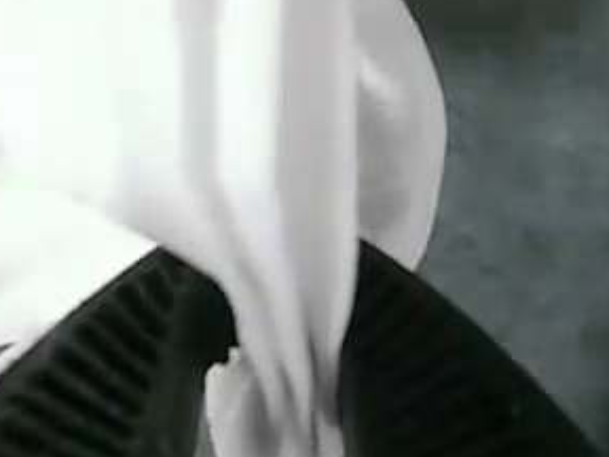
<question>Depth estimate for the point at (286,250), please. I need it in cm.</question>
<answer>12.8 cm</answer>
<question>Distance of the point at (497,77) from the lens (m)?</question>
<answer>0.175 m</answer>
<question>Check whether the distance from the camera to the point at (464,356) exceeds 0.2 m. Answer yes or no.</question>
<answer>no</answer>
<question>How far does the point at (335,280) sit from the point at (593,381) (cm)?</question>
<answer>10.4 cm</answer>
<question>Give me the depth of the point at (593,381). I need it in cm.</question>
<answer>20.6 cm</answer>
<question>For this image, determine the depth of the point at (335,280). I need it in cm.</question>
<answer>12.3 cm</answer>
